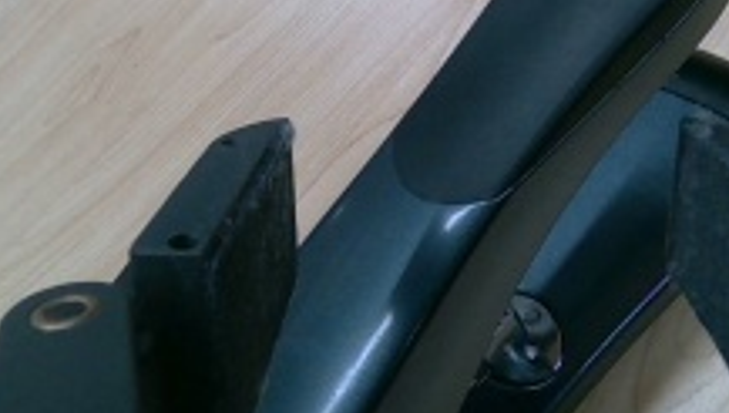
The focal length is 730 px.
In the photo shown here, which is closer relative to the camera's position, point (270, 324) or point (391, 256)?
point (270, 324)

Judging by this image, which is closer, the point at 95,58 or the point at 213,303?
the point at 213,303

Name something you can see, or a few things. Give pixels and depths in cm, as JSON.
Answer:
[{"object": "stapler", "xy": [572, 45], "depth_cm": 12.4}]

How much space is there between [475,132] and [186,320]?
69mm

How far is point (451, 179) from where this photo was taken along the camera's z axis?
12.7cm

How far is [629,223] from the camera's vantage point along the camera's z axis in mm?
194

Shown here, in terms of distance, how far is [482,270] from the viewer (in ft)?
0.42

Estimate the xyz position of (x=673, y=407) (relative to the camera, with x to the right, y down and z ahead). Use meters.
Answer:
(0.077, 0.050, 0.183)

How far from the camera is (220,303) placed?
76 mm

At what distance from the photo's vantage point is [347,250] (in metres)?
0.13

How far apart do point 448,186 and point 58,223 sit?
0.743 ft

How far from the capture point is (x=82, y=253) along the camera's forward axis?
0.29m

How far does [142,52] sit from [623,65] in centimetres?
26.5

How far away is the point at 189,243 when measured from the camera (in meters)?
0.08

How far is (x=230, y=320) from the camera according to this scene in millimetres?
79

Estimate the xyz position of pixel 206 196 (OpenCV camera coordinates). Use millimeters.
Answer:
(-18, -1, 84)

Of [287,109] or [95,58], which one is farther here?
[95,58]

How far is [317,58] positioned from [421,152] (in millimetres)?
171
